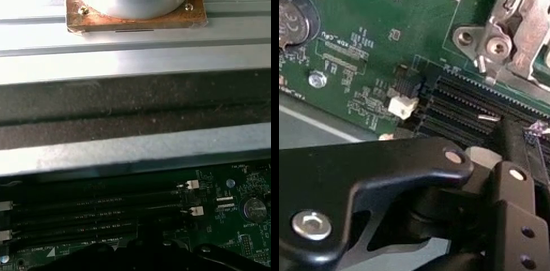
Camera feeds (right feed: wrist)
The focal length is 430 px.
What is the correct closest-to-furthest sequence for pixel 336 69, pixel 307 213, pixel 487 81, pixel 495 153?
pixel 307 213
pixel 495 153
pixel 487 81
pixel 336 69

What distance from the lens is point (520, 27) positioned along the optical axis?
0.470 feet

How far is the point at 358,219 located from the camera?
9.8cm

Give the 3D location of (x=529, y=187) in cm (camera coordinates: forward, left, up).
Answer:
(11.3, -3.2, -1.4)

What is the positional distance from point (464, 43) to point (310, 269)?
0.114 meters

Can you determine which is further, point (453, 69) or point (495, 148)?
point (453, 69)

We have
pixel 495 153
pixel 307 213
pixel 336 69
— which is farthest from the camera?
pixel 336 69

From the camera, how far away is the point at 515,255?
0.258 feet

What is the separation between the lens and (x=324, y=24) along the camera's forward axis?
0.582 feet

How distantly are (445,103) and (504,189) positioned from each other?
7.4cm

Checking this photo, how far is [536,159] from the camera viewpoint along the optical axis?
13.6cm

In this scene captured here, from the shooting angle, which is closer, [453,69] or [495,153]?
[495,153]

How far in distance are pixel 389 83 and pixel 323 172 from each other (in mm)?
100

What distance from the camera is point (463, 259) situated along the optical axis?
8.4 cm

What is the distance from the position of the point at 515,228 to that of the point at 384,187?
0.098ft

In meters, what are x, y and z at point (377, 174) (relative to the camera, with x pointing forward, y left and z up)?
(0.095, 0.008, -0.009)

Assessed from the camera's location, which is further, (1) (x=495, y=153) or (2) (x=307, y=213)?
(1) (x=495, y=153)

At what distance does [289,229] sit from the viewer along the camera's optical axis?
0.072m

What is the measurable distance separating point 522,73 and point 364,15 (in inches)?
2.53

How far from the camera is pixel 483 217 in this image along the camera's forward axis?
0.101 metres

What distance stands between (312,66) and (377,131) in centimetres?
3.9

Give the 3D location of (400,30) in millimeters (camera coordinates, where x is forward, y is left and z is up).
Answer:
(168, 5, 40)

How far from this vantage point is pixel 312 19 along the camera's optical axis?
0.174 m
